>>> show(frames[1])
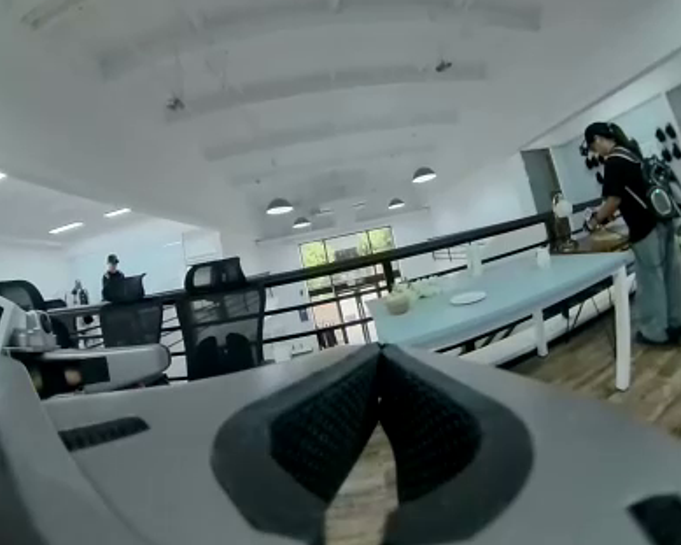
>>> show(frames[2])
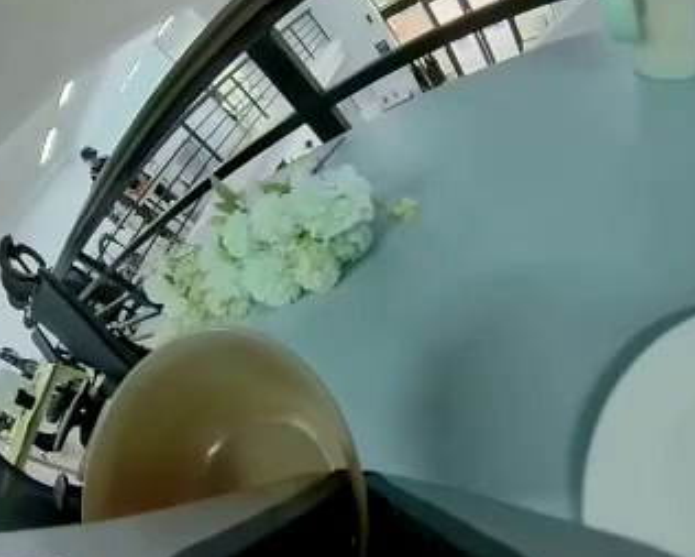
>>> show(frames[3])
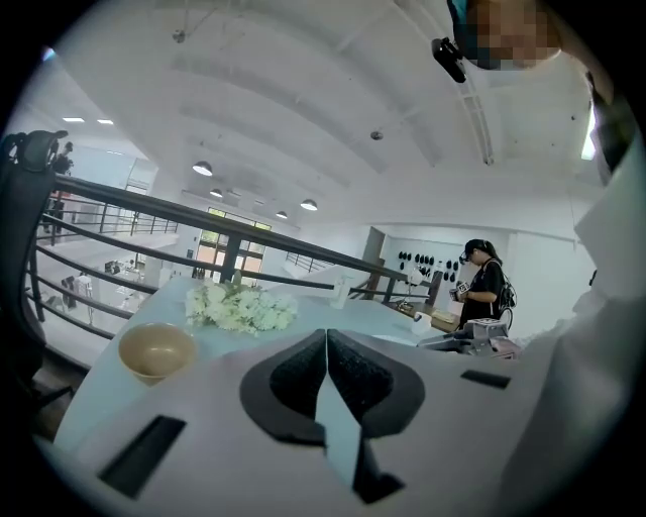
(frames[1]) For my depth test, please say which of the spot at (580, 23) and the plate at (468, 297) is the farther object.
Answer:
spot at (580, 23)
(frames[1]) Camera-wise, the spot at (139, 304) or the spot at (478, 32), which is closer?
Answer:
spot at (139, 304)
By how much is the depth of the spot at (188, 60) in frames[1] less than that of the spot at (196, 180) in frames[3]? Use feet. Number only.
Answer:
6.5
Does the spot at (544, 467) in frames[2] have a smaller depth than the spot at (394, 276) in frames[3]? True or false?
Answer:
True
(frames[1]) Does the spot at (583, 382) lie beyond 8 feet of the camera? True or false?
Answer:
False
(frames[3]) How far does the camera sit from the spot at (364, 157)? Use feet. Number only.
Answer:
10.6
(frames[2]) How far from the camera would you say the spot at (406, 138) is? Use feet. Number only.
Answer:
1.2
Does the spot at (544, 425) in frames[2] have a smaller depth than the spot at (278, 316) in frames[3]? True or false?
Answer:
True
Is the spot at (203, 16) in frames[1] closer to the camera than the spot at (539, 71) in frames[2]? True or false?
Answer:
False
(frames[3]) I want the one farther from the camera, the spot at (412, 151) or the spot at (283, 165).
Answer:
spot at (283, 165)
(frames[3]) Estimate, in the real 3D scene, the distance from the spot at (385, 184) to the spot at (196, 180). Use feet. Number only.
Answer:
21.3
